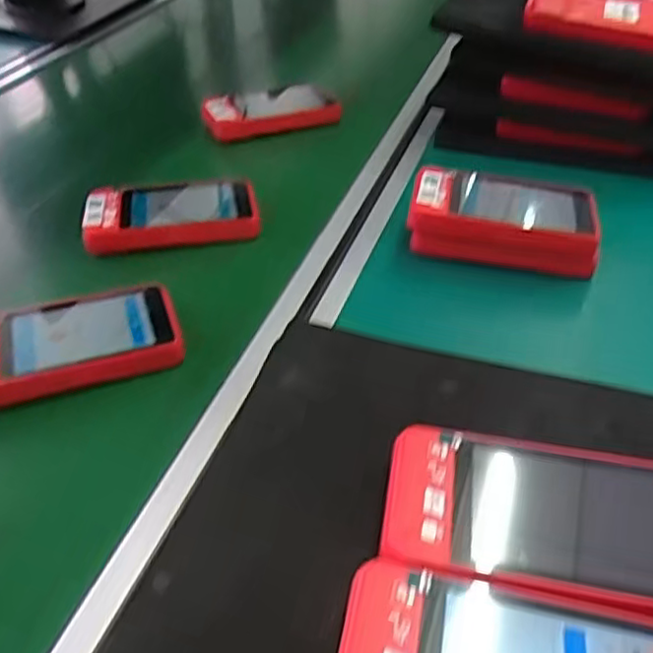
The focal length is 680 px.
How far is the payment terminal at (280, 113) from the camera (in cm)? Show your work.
Edge pixels: (202, 121), (340, 102)
Physical size ≈ 12.9 cm
Size in pixels = √((340 − 202)² + (121 − 102)²) = 139 px
Distance = focal length × physical size / size in pixels = 680 × 12.9 / 139 = 63.1 cm
